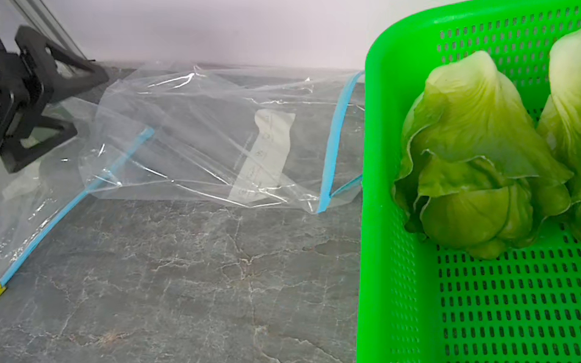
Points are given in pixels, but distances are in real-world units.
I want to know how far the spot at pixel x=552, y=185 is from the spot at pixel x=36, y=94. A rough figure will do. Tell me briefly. Roughly 39 cm in a straight line.
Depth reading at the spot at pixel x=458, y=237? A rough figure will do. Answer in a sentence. That's 31 cm.
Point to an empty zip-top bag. x=215, y=140
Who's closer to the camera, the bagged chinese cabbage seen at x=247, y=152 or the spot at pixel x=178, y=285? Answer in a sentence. I don't see any bagged chinese cabbage in this image.
